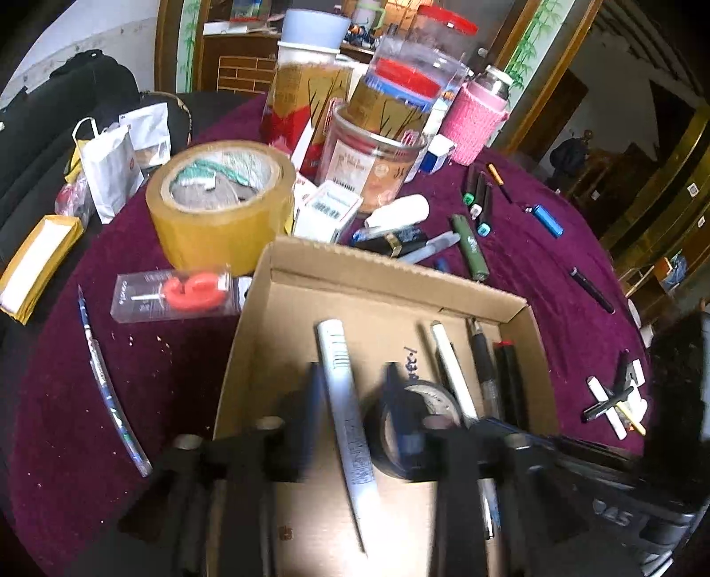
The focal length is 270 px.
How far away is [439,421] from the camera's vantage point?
0.253ft

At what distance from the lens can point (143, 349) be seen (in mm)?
127

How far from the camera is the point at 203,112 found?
711 mm

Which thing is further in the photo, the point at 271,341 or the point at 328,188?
the point at 328,188

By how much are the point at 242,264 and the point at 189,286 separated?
0.038 meters

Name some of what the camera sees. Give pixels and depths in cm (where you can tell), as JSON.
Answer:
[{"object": "white tube", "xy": [344, 404], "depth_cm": 13.5}, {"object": "black tape roll", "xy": [422, 400]}, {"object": "shallow cardboard box", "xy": [391, 275], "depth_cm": 16.9}, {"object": "blue pen", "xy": [107, 382]}, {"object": "pink bottle", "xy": [475, 124], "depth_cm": 32.6}]

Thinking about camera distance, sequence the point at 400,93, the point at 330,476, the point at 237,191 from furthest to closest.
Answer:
the point at 237,191 → the point at 400,93 → the point at 330,476

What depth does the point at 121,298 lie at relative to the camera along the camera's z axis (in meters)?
0.125

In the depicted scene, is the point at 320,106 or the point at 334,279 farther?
the point at 320,106

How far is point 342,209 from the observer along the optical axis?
0.614ft

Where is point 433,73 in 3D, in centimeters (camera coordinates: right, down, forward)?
(10.2, -28.7, 24.8)

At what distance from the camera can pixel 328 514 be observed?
0.358 ft

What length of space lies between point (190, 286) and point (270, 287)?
5.3 cm

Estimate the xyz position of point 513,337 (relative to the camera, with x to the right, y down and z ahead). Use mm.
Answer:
(133, 33, 198)

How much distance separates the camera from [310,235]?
7.18 inches

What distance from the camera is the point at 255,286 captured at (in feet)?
0.442

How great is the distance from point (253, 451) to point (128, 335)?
131 mm

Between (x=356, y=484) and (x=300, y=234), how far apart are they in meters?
0.160
